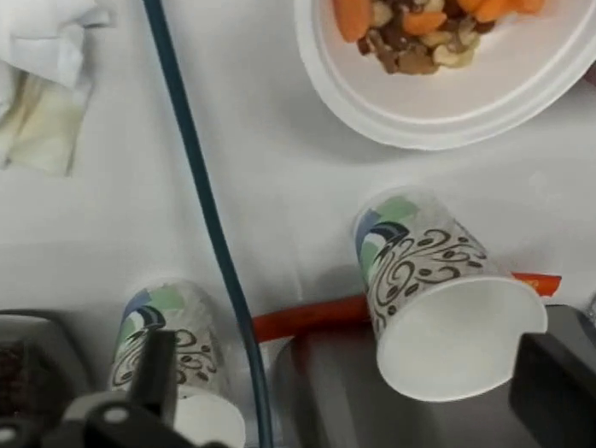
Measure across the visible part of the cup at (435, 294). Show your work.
Actual size: about 8.3 cm
Edge pixels: (377, 358), (481, 245)
Size in pixels = sqrt((481 - 377)^2 + (358 - 245)^2) = 154 px
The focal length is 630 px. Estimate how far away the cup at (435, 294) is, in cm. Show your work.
Depth = focal length * actual size / size in pixels = 630 * 8.3 / 154 = 34.0 cm
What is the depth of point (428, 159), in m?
0.390
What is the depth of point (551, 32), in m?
0.317
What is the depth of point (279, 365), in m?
0.483
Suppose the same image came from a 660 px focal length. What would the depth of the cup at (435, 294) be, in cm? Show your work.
Depth = focal length * actual size / size in pixels = 660 * 8.3 / 154 = 35.6 cm
